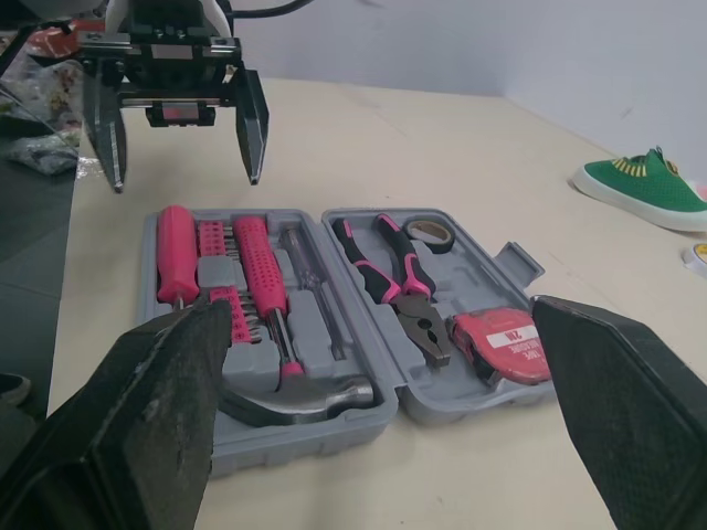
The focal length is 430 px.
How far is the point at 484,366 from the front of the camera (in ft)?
0.810

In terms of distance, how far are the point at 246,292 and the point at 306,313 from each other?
0.040 metres

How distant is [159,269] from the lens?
0.862ft

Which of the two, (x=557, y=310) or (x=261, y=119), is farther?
(x=261, y=119)

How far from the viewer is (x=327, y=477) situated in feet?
0.640

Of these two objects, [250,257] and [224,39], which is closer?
[224,39]

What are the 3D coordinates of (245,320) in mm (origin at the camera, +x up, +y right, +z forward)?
(-31, -61, 243)

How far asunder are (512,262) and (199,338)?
0.300 m

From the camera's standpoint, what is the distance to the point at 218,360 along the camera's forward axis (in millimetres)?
92

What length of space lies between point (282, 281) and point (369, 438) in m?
0.114

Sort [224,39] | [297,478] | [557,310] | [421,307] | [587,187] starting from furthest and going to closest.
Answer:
[587,187]
[421,307]
[224,39]
[297,478]
[557,310]

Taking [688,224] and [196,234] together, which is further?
[688,224]

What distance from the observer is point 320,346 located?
0.236 m

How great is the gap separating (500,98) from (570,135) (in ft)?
0.690

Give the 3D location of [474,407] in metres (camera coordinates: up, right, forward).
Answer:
(-0.073, 0.061, 0.221)

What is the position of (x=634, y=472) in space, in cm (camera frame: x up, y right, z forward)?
(-3.1, 4.2, 6.4)

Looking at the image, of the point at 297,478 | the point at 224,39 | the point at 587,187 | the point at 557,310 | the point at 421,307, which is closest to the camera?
the point at 557,310

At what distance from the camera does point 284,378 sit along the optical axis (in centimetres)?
21.7

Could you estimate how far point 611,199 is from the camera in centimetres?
57.0

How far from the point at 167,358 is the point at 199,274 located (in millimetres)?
209

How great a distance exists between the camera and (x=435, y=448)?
0.218 m

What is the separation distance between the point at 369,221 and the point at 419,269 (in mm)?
82

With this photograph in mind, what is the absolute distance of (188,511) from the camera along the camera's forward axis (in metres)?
0.069
